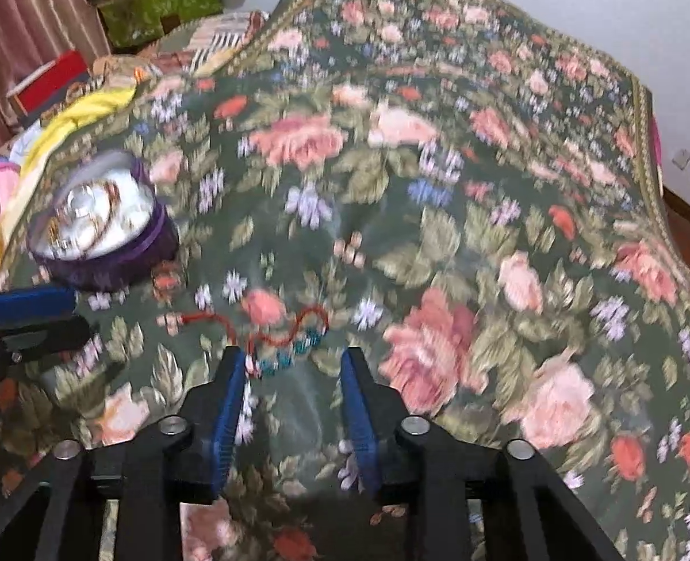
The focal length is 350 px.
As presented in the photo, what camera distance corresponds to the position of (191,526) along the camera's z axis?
0.124 meters

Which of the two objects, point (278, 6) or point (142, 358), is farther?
point (278, 6)

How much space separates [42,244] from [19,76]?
5.696ft

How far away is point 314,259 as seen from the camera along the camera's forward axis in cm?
18.9

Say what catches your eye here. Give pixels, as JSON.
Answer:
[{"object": "red cord", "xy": [284, 341]}]

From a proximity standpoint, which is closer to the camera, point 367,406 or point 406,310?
point 367,406

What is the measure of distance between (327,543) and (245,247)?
16.1 cm

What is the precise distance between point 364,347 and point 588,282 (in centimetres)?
13.7

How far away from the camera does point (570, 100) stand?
17.83 inches

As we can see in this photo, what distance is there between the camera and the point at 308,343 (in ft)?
0.572

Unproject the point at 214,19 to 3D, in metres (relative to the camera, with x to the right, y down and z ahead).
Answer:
(-0.378, -0.830, 0.847)

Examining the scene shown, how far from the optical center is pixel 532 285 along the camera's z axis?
0.176 metres

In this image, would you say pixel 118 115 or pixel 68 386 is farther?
pixel 118 115

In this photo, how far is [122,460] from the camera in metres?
0.062

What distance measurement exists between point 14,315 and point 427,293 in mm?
199

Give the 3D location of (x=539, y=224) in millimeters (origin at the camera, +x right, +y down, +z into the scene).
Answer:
(118, -32, 189)

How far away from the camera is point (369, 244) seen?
192mm

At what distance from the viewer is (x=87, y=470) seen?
0.055 meters
